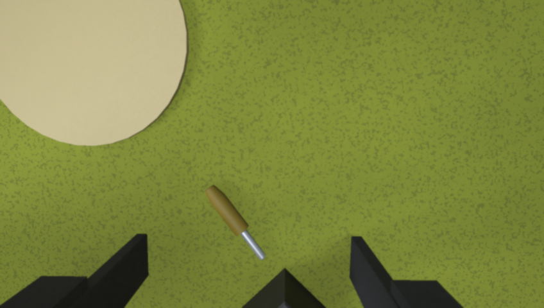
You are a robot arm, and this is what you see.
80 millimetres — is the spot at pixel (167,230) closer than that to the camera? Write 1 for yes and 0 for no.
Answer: 0
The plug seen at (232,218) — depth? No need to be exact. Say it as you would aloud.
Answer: one hundred sixty-six millimetres
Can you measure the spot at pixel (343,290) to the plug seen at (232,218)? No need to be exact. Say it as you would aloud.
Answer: seventy-one millimetres
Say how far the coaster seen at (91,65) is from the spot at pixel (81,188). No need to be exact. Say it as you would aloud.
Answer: sixty-three millimetres
